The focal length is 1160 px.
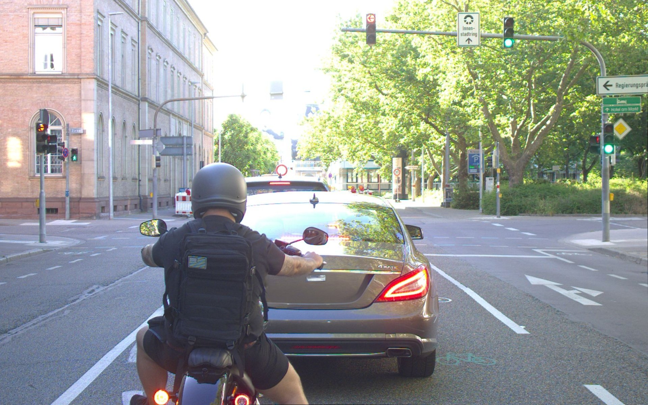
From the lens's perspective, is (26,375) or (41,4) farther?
(41,4)

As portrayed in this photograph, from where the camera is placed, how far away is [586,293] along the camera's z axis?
16572 millimetres

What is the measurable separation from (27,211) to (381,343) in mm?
42385

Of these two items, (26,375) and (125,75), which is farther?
(125,75)

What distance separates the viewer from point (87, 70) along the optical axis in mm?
48331

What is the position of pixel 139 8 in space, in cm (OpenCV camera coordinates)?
(-897, -926, 5686)

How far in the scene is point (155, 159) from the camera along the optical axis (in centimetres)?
6079

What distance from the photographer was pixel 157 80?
2394 inches

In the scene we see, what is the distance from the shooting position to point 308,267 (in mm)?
5514

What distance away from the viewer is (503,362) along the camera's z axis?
9959 mm

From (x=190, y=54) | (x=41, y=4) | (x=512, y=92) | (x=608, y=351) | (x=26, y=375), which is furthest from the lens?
(x=190, y=54)

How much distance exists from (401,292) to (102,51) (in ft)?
138

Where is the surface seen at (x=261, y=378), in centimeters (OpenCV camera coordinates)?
(-27, 80, 515)

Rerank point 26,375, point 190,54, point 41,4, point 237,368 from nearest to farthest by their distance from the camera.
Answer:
point 237,368 < point 26,375 < point 41,4 < point 190,54

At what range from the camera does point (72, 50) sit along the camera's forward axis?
1921 inches

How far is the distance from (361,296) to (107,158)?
41941 mm

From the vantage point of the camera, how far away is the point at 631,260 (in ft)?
79.9

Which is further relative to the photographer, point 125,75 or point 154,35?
point 154,35

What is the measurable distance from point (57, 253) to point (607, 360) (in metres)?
18.2

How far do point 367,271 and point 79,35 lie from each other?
138 feet

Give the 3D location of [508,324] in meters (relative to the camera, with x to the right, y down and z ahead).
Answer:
(2.02, 1.36, 12.53)

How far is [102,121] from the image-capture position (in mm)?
48297

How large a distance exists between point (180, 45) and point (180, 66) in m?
1.39
